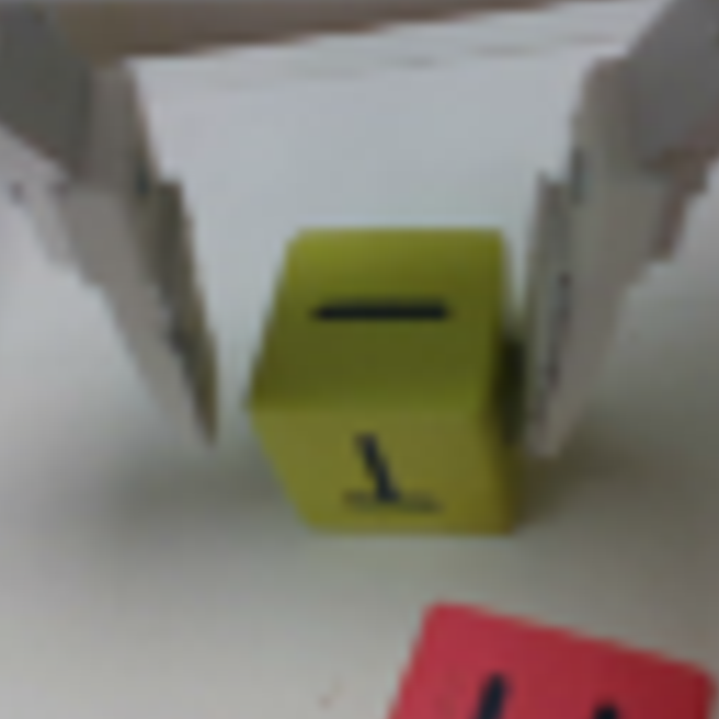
the yellow block at pixel x=393, y=382 further from lens than the point at x=439, y=222

No.

What's the distance to the point at x=427, y=97 from the camera position? Reply in plain English.

Along the camera's viewing axis, the point at x=427, y=97 is 262 mm out.

